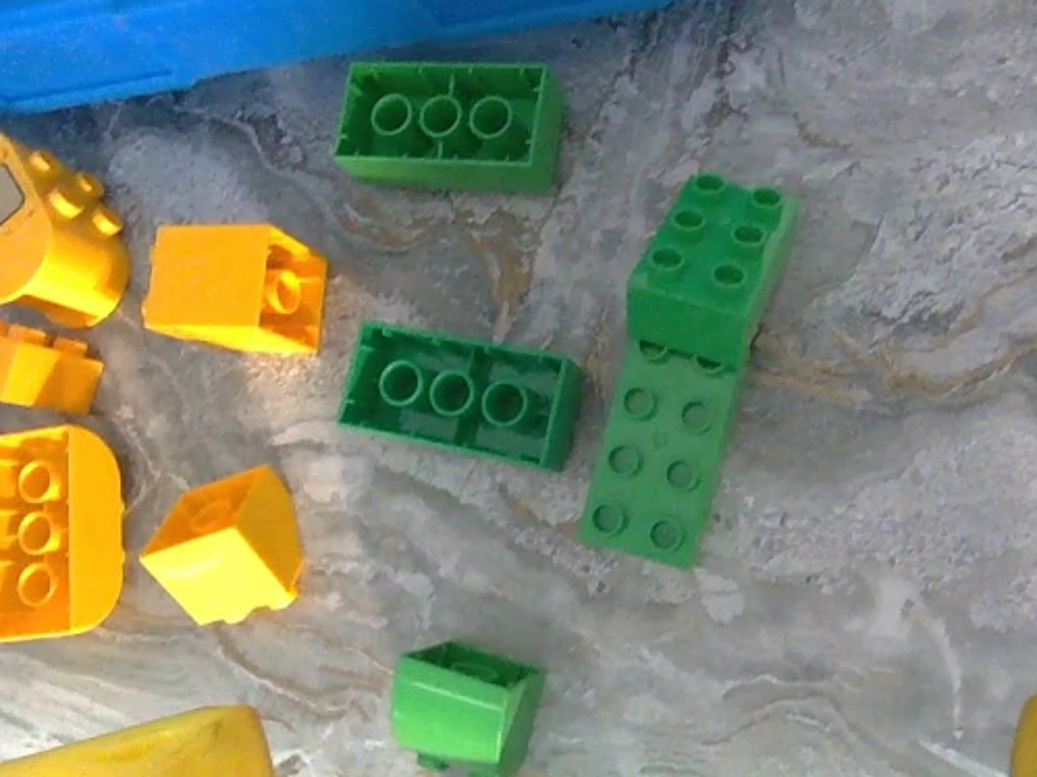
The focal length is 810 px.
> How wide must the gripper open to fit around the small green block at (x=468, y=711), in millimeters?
41 mm
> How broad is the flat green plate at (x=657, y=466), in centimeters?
3.2 cm
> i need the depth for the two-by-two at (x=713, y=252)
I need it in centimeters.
20.7 cm
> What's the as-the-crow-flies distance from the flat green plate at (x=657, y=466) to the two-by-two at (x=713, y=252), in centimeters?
5.7 cm
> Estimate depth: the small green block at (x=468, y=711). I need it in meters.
0.207 m
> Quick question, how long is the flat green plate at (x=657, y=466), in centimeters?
5.4 cm
